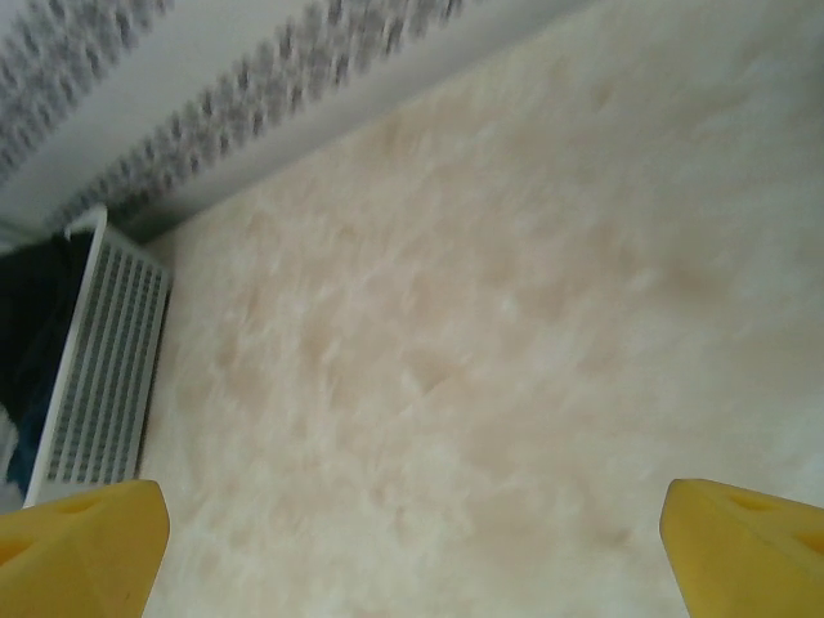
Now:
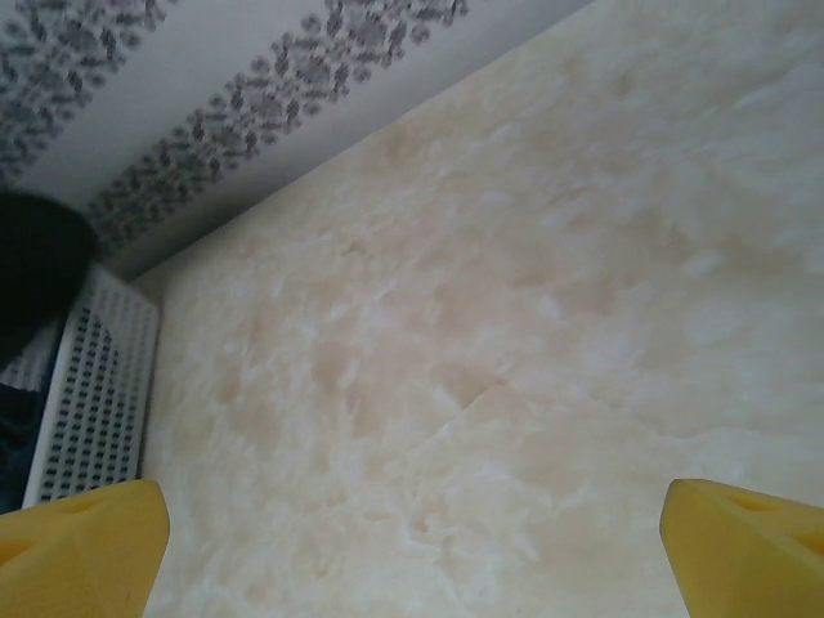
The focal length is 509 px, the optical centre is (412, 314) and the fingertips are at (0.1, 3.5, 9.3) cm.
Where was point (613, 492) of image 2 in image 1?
[543, 480]
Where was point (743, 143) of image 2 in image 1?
[697, 167]
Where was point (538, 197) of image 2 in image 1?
[511, 200]
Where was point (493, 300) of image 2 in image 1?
[462, 295]
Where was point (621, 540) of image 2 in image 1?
[544, 522]
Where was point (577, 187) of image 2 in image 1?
[546, 194]
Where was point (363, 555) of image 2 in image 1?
[329, 515]
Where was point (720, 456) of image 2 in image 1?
[636, 456]
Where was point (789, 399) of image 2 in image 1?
[702, 411]
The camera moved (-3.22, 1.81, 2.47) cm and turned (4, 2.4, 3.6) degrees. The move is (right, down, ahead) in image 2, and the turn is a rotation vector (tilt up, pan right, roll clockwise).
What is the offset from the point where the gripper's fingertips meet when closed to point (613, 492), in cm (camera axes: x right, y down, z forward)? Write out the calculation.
Match in image 1: (543, 480)
Lens distortion: small
With the camera's turn undone = (543, 480) rotated by (-4, -2.4, -3.6) degrees = (535, 510)
Shift in x = 535 - 613 = -78 px
Pixels from centre = 535 - 412 = 123 px
Depth = (focal length * move right - pixels from centre * move ahead) / shift = (509 * (-3.22) - 123 * 2.47) / (-78) = (-1638.98 - 303.81) / (-78) = -1942.79 / (-78) = 24.9 cm
Right of the camera ~ 10.0 cm
Down from the camera ~ 8.8 cm
Offset = (right, down, depth) - fingertips = (10.0, 8.8, 24.9) - (0.1, 3.5, 9.3) = (9.9, 5.3, 15.6) cm
Would the fingertips close on that exact spot? no
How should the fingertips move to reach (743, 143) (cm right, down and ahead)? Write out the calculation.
Match in image 1: (697, 167)
Lens distortion: small
With the camera's turn undone = (697, 167) rotated by (-4, -2.4, -3.6) degrees = (657, 191)
Shift in x = 657 - 743 = -86 px
Pixels from centre = 657 - 412 = 245 px
Depth = (focal length * move right - pixels from centre * move ahead) / shift = (509 * (-3.22) - 245 * 2.47) / (-86) = (-1638.98 - 605.15) / (-86) = -2244.13 / (-86) = 26.1 cm
Right of the camera ~ 17.3 cm
Down from the camera ~ -8.9 cm
Offset = (right, down, depth) - fingertips = (17.3, -8.9, 26.1) - (0.1, 3.5, 9.3) = (17.2, -12.4, 16.8) cm
Would the fingertips close on that exact spot? no
